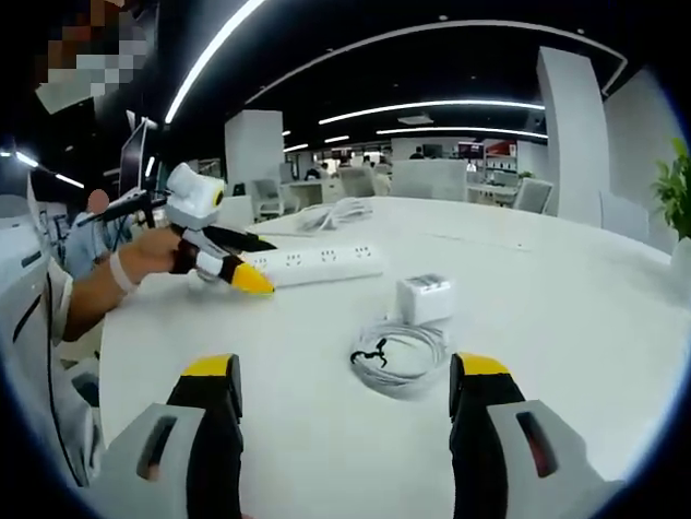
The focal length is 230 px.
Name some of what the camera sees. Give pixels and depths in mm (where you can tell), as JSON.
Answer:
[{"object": "charger", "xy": [424, 296], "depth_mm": 182}, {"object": "round white desk", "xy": [564, 325]}]

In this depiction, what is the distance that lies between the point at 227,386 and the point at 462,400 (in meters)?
0.092

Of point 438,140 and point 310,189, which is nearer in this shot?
point 310,189

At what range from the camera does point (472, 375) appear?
0.251 ft

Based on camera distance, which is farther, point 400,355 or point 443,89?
point 443,89

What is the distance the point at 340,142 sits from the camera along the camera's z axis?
4.905 metres

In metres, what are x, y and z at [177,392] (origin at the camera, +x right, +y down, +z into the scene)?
(-0.067, 0.053, 0.062)

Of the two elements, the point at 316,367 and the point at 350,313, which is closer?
the point at 316,367

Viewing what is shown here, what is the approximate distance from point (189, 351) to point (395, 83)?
4.882 meters

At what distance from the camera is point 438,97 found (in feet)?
11.541

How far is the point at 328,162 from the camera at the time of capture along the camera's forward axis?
16.272 feet

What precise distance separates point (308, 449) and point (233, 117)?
18.855 feet

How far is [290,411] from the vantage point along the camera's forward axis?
12.2 cm

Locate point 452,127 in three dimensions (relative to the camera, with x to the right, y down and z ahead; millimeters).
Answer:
(2410, -2980, 4169)

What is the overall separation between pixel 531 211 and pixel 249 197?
258.4 cm

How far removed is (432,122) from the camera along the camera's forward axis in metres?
4.305

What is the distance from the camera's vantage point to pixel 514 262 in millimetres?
304

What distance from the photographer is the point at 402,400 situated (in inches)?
4.96
